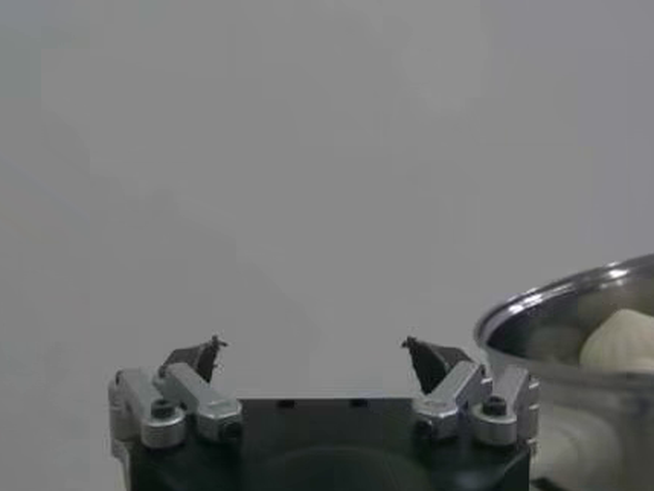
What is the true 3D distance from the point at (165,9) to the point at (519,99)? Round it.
44 centimeters
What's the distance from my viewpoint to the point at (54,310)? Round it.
57 centimeters
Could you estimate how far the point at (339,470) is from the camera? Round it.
14 centimeters
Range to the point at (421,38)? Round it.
62 centimeters
